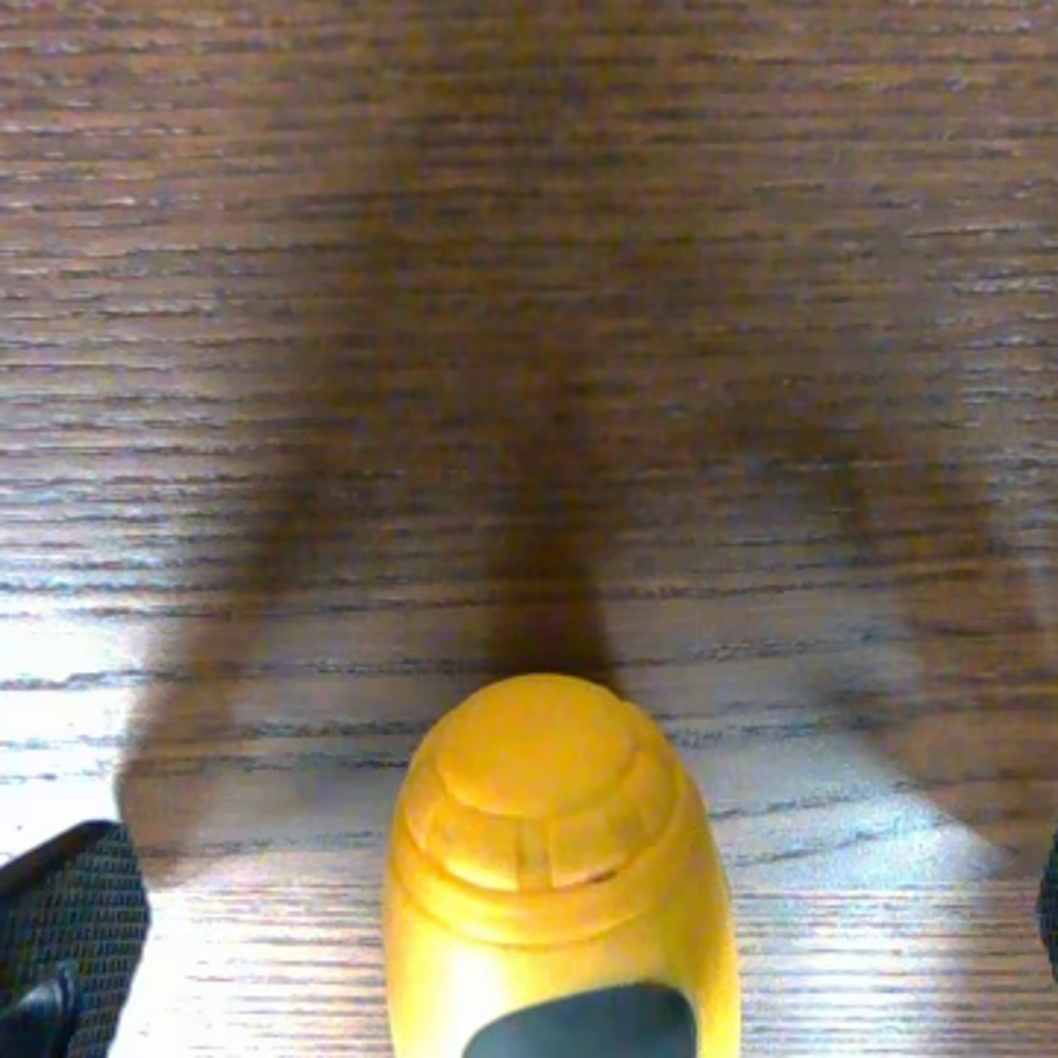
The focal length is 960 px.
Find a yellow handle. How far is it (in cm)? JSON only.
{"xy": [548, 839], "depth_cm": 6.8}
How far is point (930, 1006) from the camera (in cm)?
11.0
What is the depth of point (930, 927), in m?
0.106
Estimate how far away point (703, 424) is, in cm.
8.3
